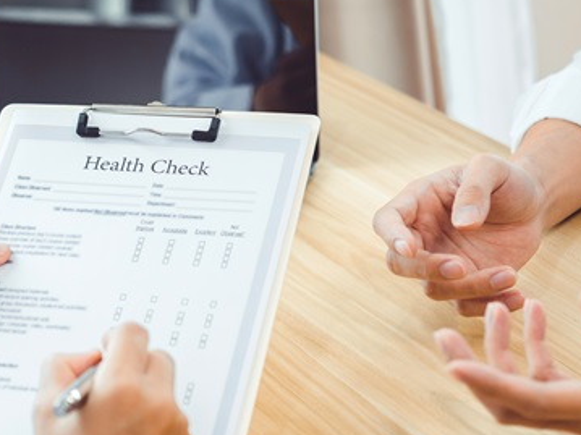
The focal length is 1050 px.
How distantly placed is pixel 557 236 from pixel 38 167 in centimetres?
44

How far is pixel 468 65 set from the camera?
209 centimetres

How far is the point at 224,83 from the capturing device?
41.0 inches

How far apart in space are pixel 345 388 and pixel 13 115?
0.33 metres

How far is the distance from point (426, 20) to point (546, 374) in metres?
1.35

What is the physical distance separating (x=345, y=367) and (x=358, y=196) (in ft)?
0.85

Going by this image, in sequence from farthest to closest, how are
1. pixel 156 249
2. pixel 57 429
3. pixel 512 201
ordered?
pixel 512 201 → pixel 156 249 → pixel 57 429

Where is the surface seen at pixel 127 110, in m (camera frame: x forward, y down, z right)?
(0.81, -0.08, -0.13)

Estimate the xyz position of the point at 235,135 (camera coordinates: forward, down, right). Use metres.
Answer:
(0.78, -0.06, -0.04)

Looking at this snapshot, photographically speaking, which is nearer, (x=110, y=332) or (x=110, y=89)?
(x=110, y=332)

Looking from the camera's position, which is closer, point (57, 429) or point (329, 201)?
point (57, 429)

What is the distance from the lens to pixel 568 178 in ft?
3.03

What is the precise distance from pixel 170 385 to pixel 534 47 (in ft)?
5.37

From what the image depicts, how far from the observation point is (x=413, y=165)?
1.05 metres

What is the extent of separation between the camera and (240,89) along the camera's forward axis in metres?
1.04

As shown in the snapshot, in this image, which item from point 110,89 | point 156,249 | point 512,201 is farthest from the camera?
point 110,89

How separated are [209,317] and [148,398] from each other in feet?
0.33

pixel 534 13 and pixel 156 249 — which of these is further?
pixel 534 13

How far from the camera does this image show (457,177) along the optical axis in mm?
893

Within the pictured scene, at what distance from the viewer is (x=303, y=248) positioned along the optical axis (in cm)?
95

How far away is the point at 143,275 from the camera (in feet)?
2.38

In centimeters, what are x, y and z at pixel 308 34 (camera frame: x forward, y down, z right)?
(102, -18, 2)

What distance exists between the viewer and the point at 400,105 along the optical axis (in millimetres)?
1167
